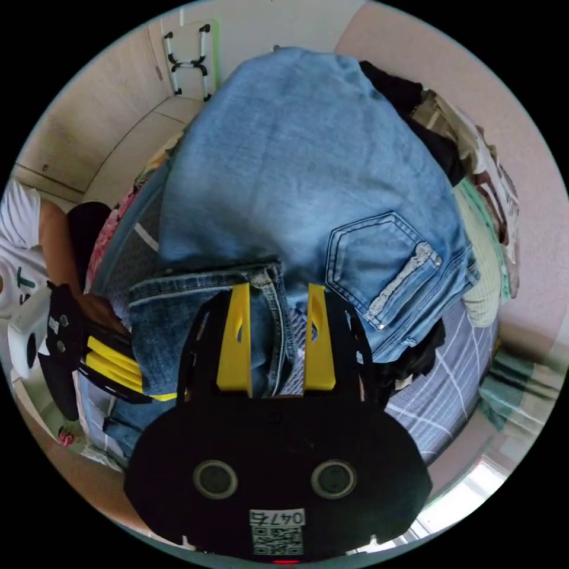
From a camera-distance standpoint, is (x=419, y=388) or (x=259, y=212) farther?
(x=419, y=388)

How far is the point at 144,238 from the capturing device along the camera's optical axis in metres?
0.222

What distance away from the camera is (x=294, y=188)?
16.5 centimetres

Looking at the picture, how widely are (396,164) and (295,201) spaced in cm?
14.3

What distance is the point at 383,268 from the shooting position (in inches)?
8.74

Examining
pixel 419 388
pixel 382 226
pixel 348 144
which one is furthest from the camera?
pixel 419 388

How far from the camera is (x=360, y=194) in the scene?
0.170 metres

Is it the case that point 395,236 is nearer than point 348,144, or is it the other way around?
point 348,144

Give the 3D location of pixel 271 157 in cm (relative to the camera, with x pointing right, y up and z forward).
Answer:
(-1.5, 13.9, 14.5)

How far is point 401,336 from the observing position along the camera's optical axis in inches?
10.27

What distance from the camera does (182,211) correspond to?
0.169 m

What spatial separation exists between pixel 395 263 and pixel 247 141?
0.253 meters

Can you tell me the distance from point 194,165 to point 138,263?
0.670 feet

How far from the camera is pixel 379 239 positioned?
0.206 meters

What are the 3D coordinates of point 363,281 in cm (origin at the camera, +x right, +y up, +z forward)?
(11.4, 1.1, 22.8)

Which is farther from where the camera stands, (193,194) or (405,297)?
(405,297)

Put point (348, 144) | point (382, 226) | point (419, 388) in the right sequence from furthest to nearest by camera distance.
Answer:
point (419, 388)
point (382, 226)
point (348, 144)

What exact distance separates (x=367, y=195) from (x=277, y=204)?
0.365ft

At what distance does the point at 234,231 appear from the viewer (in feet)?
0.632

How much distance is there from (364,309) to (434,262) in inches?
5.81

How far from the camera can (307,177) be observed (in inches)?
6.24

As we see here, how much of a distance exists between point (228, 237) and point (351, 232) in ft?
0.529

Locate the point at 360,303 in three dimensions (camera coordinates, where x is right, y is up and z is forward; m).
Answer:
(0.113, -0.022, 0.234)
